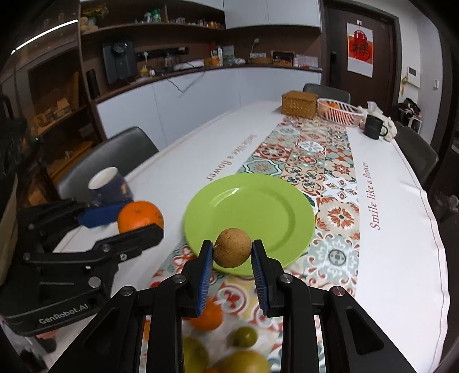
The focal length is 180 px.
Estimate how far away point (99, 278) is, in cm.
6.0
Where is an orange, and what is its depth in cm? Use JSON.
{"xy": [140, 216], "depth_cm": 12.3}
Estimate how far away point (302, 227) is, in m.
0.261
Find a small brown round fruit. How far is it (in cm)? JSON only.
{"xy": [233, 247], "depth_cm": 10.9}
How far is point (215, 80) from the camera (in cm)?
132.2
